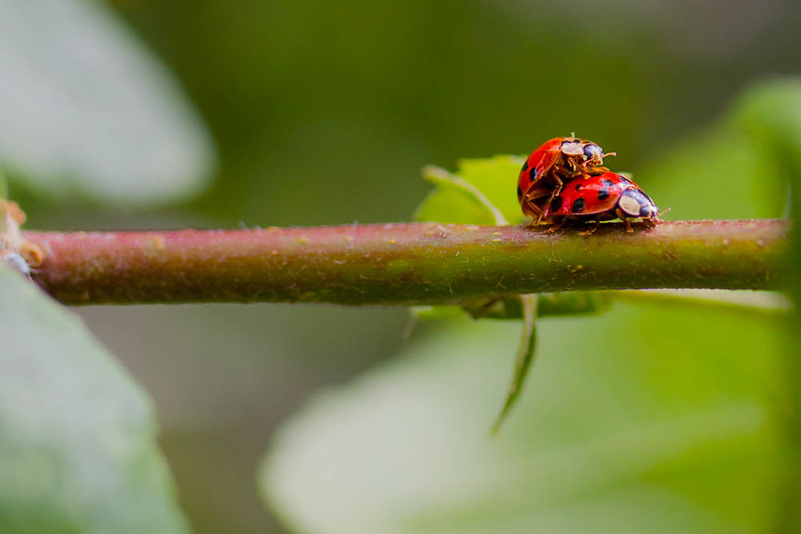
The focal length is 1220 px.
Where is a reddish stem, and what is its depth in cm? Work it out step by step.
Location: (405, 264)
Edges: (35, 275), (781, 253)
Apparent size = √((781 − 35)² + (275 − 253)²) = 746 px
Physical size ≈ 4.4 cm
Distance from the camera = focal length × physical size / apparent size = 1220 × 4.4 / 746 = 7.2 cm
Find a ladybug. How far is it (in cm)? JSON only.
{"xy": [601, 202], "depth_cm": 7.3}
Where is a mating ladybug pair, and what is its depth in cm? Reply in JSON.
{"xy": [578, 186], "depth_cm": 7.6}
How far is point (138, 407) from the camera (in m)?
0.07
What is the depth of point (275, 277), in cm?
7.3
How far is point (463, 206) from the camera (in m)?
0.08
